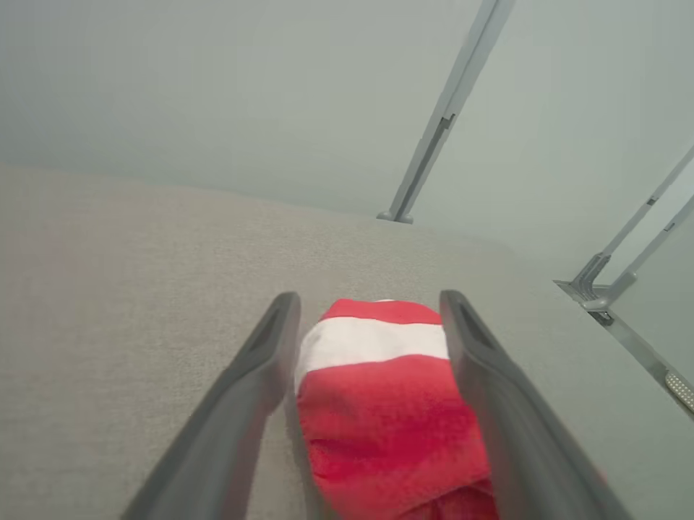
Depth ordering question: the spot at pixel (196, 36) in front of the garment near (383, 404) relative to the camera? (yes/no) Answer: No
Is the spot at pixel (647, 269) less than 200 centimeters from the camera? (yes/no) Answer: Yes
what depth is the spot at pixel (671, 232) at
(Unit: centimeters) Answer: Around 107.3 centimeters
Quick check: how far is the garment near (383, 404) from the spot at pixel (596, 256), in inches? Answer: Around 57.1 inches
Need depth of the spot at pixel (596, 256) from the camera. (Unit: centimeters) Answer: Around 127.6 centimeters
